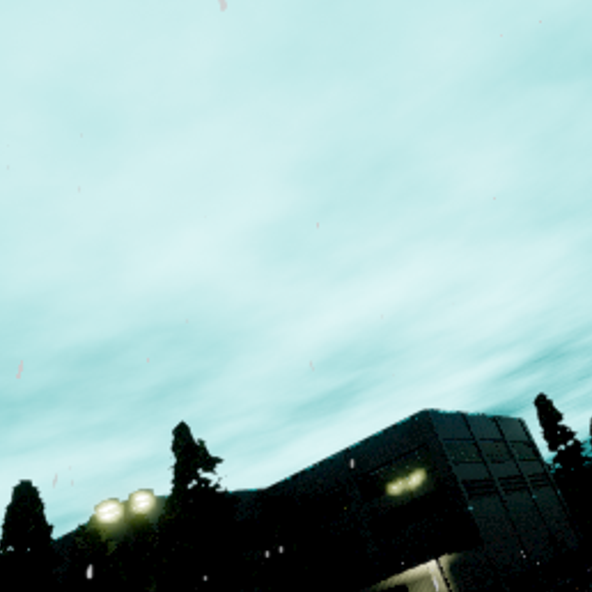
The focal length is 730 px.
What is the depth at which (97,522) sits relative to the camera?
50.0 metres

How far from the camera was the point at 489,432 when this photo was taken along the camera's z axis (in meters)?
69.2

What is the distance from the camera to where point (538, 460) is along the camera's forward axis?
76904 millimetres

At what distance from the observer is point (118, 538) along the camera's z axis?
5280 centimetres

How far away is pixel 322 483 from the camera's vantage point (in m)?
63.0
